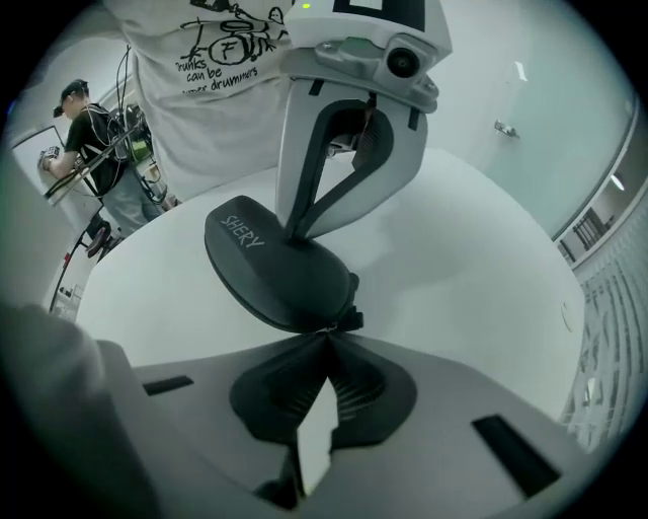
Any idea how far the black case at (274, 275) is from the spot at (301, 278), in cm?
1.5 cm
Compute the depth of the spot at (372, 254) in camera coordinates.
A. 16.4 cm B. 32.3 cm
A
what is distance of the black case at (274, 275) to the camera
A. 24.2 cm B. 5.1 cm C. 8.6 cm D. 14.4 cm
C
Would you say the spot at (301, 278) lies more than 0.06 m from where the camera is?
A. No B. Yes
B
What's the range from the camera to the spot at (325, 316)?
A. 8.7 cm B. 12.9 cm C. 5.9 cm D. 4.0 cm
A
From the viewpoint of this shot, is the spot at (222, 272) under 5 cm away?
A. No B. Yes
A
